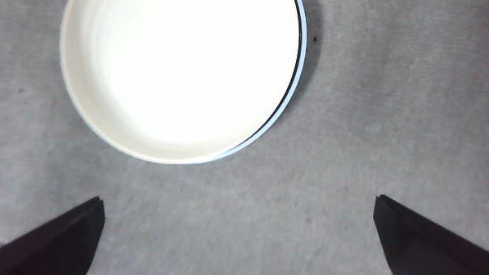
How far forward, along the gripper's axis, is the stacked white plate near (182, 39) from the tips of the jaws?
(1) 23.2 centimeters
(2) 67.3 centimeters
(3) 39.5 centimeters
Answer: 1
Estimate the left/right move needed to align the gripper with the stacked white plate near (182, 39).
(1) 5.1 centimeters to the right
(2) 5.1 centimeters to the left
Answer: 2
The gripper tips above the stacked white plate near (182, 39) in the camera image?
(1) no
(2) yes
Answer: 1
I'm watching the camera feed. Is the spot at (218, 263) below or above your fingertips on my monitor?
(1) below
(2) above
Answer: 1
